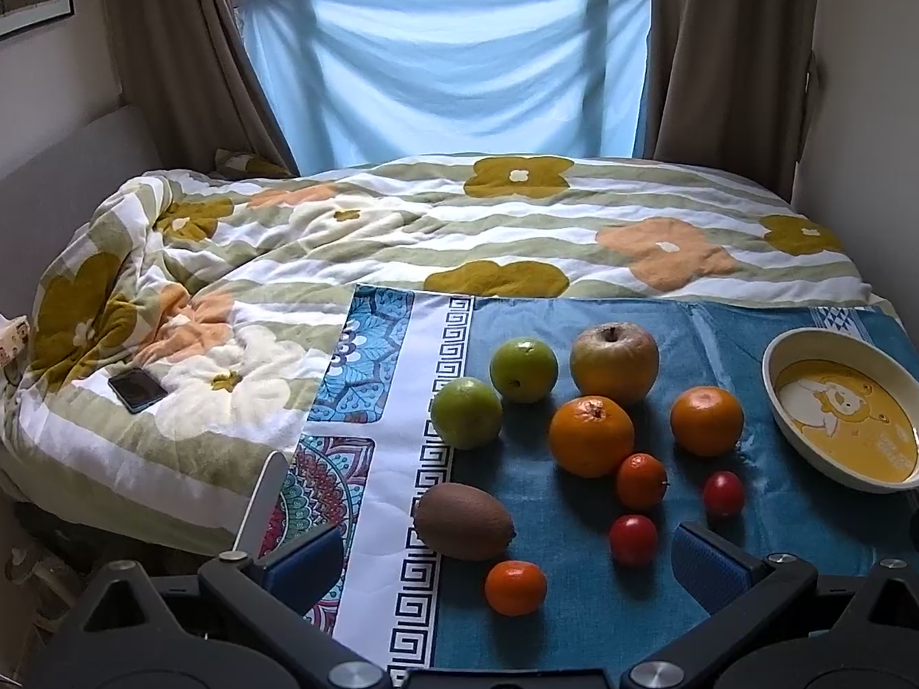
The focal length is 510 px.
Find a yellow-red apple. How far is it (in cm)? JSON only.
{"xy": [614, 362], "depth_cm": 38.9}
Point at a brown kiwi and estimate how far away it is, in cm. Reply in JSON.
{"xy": [462, 522], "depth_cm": 31.4}
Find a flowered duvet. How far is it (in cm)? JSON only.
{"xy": [447, 225], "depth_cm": 109.2}
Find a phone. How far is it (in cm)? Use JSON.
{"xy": [138, 389], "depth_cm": 72.9}
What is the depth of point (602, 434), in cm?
35.0
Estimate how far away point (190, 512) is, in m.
0.628
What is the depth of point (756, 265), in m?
0.969
